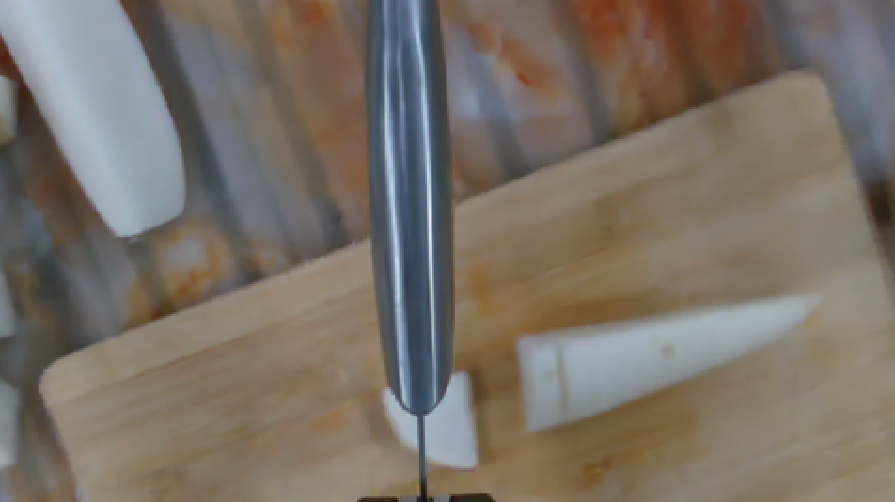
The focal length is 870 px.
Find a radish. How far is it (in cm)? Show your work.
Location: (662, 360)
Endpoints: (521, 384), (771, 341)
Apparent size = sqrt((771 - 521)**2 + (384 - 341)**2) = 254 px
Physical size ~ 10.3 cm
Distance from the camera = focal length * physical size / apparent size = 870 * 10.3 / 254 = 35.3 cm
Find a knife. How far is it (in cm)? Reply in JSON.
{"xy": [408, 181], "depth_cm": 14.2}
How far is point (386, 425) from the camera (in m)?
0.356
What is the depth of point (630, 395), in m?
0.336
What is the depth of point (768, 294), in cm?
34.6
